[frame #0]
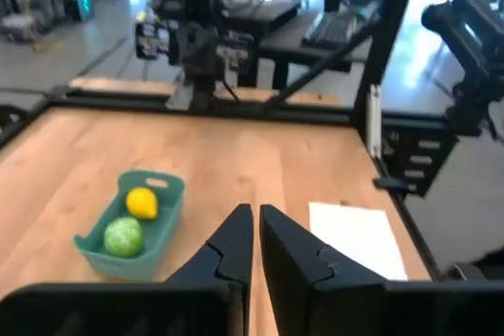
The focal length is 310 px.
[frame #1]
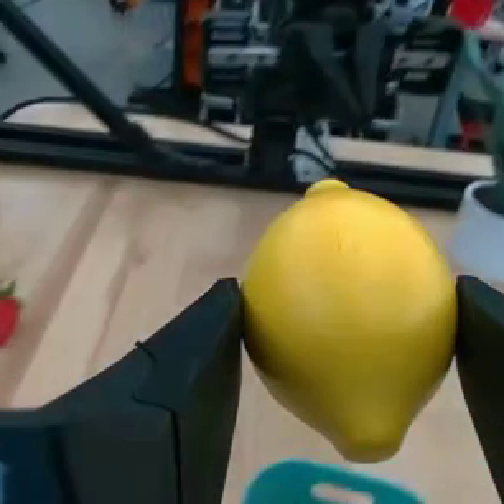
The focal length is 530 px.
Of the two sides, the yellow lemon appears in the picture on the right.
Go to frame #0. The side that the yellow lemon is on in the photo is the left.
